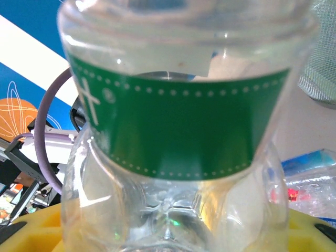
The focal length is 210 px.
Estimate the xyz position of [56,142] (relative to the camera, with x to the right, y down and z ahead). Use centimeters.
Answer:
(-18.5, 2.7, 34.3)

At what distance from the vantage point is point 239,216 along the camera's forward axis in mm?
71

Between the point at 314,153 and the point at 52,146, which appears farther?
the point at 52,146

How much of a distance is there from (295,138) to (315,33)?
0.704 feet

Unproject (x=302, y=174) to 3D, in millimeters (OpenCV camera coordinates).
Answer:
(207, 74, 313)

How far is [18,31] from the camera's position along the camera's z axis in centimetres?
45.0

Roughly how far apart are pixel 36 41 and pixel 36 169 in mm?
290

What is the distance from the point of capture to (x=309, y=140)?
37.6 centimetres

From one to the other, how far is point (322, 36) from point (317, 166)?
179 millimetres

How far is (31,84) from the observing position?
502 millimetres

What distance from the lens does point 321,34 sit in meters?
0.257

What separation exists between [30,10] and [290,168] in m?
0.596

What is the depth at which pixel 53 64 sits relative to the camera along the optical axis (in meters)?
0.496

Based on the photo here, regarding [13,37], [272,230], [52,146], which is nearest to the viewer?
[272,230]

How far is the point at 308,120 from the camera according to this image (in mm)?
402

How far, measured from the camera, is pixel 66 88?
0.556 meters

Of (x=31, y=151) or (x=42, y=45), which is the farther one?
(x=42, y=45)

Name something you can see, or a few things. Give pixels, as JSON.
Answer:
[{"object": "green label", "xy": [178, 120]}]
